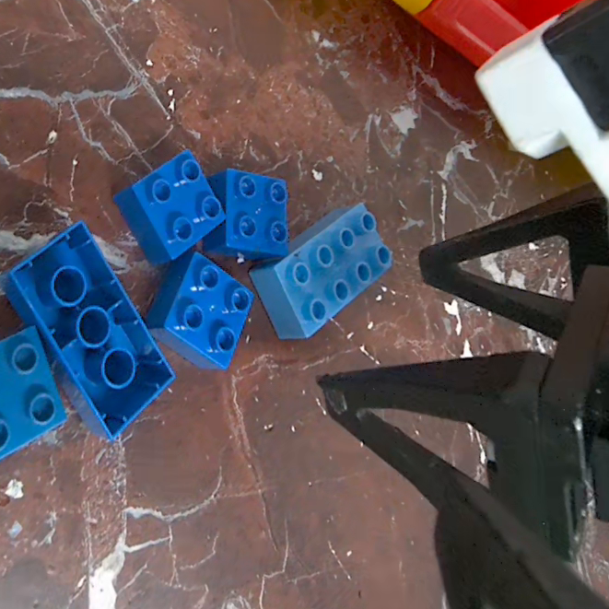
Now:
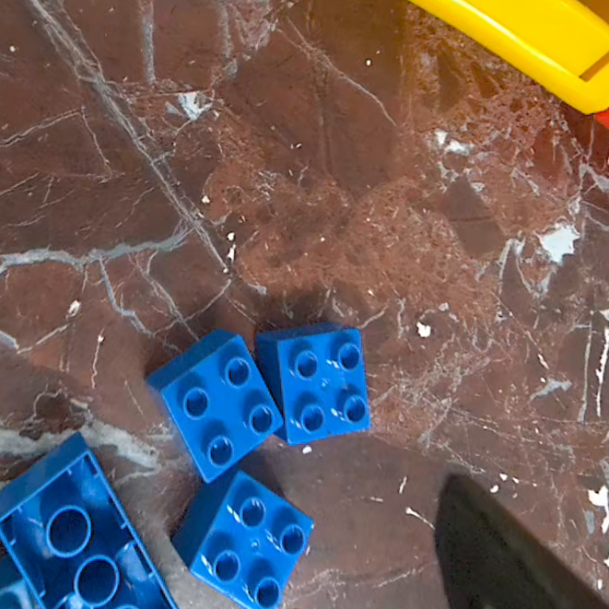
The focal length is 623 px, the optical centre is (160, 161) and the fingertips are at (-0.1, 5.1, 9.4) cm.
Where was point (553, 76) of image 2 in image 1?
out of view
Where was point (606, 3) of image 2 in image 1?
out of view
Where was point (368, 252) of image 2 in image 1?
[273, 114]
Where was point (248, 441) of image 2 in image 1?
[204, 225]
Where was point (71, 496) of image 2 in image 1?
[70, 257]
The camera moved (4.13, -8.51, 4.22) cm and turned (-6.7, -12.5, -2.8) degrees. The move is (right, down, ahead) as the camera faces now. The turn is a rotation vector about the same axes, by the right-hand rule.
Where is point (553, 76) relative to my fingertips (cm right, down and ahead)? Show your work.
Match in image 1: out of view, so can't triangulate
Depth by eye ≈ 23.6 cm
Right of the camera ≈ 14.9 cm
Down from the camera ≈ -3.0 cm
Offset = (right, down, depth) - fingertips = (14.9, -3.0, 23.6) - (-0.1, 5.1, 9.4) = (15.0, -8.1, 14.2) cm
Between the fingers? no
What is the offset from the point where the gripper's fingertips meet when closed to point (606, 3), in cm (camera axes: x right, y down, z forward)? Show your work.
Match in image 1: out of view, so can't triangulate
Depth by eye ≈ 24.9 cm
Right of the camera ≈ 17.9 cm
Down from the camera ≈ -5.9 cm
Offset = (right, down, depth) - fingertips = (17.9, -5.9, 24.9) - (-0.1, 5.1, 9.4) = (18.0, -11.0, 15.5) cm
Between the fingers? no
